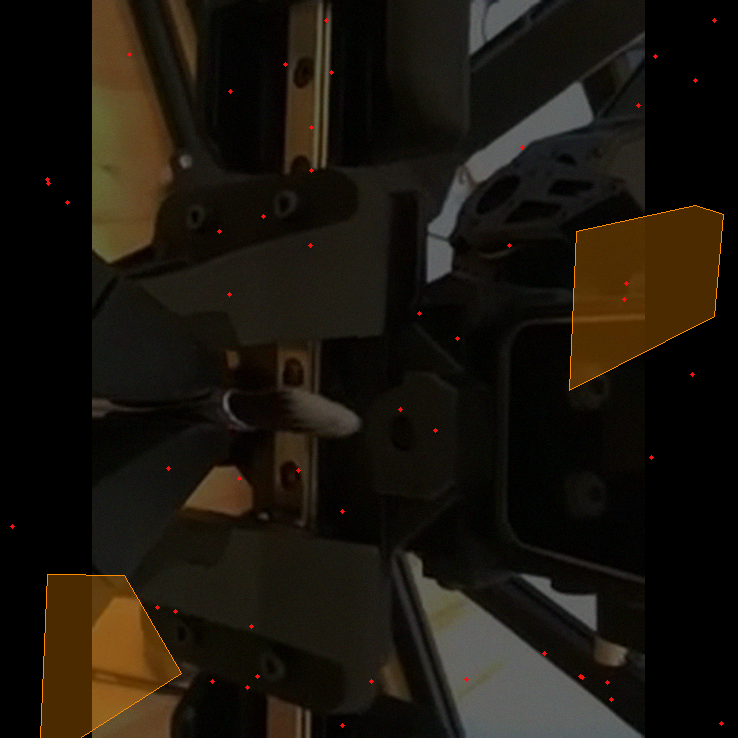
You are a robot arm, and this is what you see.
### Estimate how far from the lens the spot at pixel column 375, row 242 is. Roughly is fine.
6 inches.

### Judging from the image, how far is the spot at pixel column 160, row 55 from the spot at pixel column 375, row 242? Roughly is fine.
20 inches.

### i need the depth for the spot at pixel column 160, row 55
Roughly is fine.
23 inches.

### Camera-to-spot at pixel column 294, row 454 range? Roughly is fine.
7 inches.

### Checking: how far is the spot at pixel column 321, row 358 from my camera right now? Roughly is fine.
7 inches.

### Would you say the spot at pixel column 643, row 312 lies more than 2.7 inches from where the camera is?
Yep.

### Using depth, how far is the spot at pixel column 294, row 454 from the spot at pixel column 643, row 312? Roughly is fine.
3 inches.

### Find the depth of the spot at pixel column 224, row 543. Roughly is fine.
6 inches.

